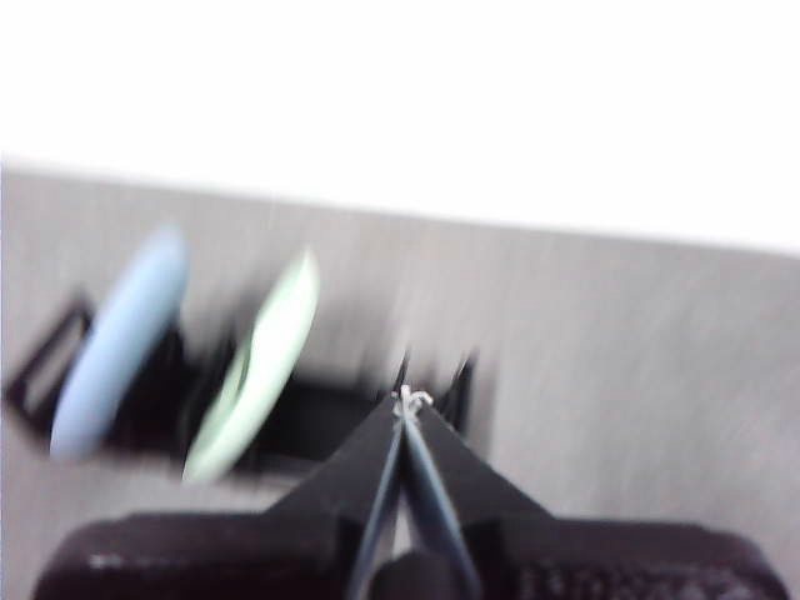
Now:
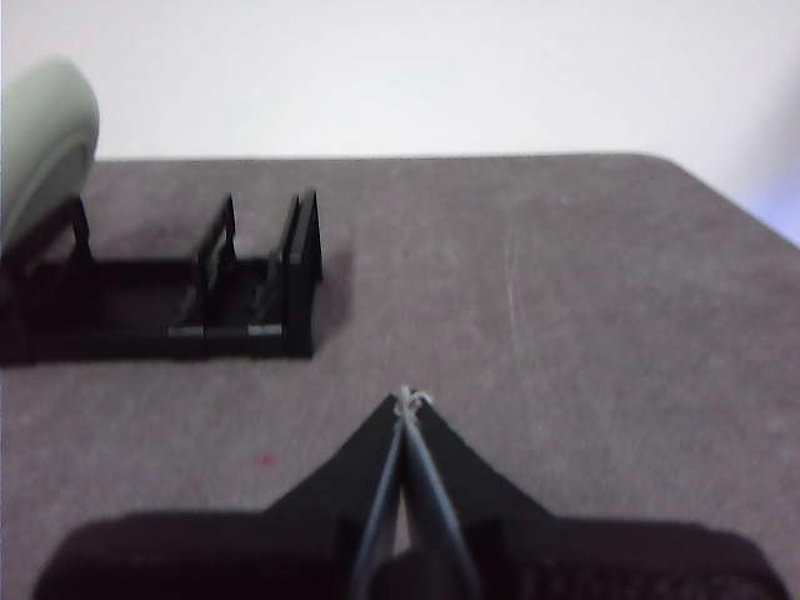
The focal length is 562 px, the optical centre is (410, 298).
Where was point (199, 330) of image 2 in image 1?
hidden
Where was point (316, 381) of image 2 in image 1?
hidden
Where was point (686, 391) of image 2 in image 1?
out of view
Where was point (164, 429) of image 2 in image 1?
hidden
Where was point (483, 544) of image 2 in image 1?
on the gripper
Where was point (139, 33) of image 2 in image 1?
[335, 98]
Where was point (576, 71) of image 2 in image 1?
[762, 173]
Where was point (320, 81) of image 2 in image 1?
[493, 153]
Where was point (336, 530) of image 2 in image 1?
on the gripper
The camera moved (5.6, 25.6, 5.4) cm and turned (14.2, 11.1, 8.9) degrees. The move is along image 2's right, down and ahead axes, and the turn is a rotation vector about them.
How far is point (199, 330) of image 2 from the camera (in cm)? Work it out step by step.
Same point in image 1: hidden, so can't triangulate
Estimated depth: about 36.5 cm
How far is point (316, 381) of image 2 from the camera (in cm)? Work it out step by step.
Same point in image 1: hidden, so can't triangulate
Estimated depth: about 35.6 cm
